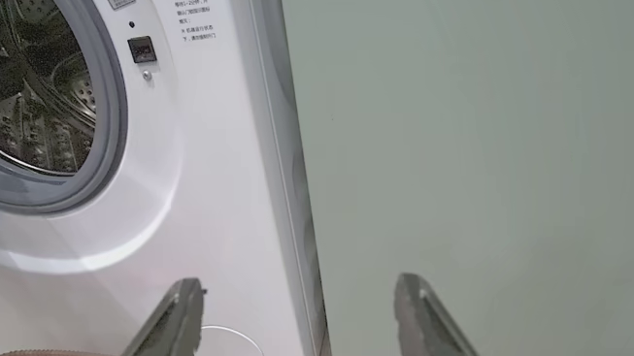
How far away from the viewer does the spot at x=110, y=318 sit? Looks like 632 millimeters.
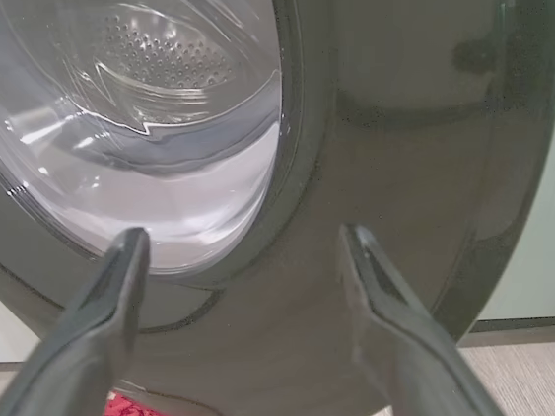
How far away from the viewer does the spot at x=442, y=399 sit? Looks like 69 millimeters.
